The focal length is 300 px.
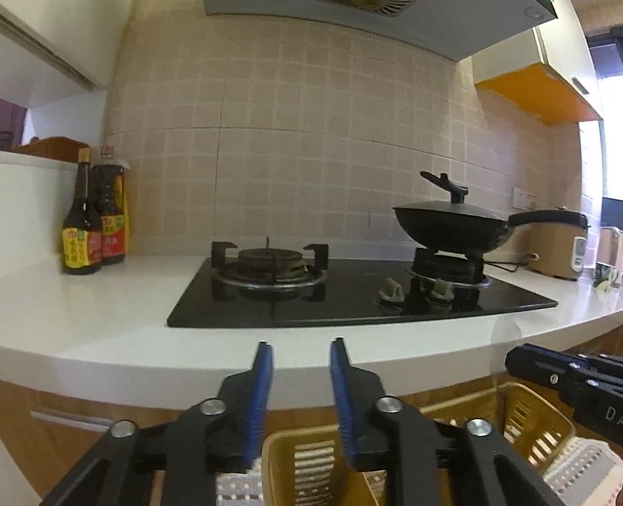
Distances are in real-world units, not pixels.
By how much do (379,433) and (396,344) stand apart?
0.261 metres

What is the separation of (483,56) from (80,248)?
1385 mm

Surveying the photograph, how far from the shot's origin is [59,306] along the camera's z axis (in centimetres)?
32.1

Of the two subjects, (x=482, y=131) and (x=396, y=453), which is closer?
(x=396, y=453)

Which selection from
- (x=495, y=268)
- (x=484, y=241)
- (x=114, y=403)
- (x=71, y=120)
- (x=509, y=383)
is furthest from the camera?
(x=495, y=268)

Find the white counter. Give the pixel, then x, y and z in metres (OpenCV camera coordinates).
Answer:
(85, 314), at (-0.302, 0.076, 0.309)

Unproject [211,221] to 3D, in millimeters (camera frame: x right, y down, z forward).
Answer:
(-274, -90, 788)

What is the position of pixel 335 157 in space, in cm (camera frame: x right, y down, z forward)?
(7.0, -27.9, 83.5)

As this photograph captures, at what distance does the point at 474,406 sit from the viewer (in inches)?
6.23

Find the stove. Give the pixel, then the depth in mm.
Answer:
[350,295], 465 mm

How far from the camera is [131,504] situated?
4.0cm

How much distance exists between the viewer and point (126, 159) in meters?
0.699

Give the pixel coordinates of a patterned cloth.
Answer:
[587,464]

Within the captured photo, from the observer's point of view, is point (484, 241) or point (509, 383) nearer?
point (509, 383)

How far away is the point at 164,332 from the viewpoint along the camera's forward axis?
0.978ft

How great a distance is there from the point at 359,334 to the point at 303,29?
0.900 meters

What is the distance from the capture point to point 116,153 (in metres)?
0.687

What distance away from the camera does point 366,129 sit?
841 mm

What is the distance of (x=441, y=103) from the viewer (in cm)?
87.9

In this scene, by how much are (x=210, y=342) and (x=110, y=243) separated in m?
0.482
